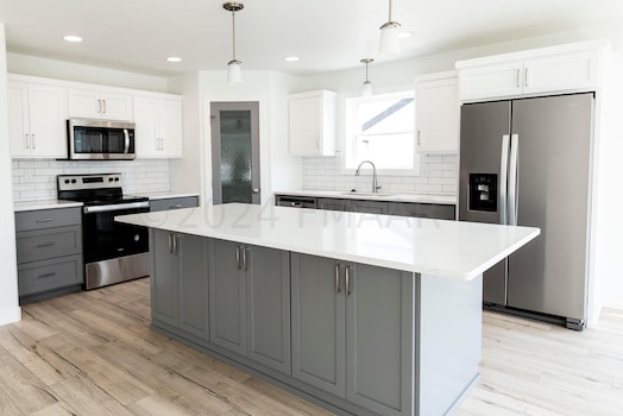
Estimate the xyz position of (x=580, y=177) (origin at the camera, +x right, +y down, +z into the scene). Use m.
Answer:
(1.97, -0.22, 3.50)

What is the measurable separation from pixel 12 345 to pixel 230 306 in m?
1.67

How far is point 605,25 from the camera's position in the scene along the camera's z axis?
387 centimetres

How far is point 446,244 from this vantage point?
2165mm

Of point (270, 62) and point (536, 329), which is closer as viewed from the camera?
point (536, 329)

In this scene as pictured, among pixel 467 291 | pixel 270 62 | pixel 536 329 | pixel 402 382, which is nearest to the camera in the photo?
pixel 402 382

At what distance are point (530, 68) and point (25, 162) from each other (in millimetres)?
4719

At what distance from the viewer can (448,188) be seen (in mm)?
4879

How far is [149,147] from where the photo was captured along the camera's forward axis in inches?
209

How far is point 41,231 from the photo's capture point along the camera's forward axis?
4108 millimetres

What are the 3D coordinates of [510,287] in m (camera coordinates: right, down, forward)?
(1.61, 0.64, 3.85)

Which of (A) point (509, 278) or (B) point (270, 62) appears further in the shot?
(B) point (270, 62)

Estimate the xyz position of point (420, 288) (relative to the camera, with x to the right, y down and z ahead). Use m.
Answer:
(0.46, 0.34, 1.97)

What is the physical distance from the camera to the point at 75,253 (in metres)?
4.38

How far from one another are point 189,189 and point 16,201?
1852 millimetres

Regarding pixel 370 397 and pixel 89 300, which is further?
pixel 89 300

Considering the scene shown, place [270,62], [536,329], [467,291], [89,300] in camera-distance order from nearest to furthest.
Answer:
[467,291] < [536,329] < [89,300] < [270,62]

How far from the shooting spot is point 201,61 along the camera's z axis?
488cm

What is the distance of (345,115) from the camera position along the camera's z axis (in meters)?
5.60

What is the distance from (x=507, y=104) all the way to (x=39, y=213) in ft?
13.5

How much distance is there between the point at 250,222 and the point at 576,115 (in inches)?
98.7

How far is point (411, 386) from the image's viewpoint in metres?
2.03

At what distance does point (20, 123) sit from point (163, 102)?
1.60 meters
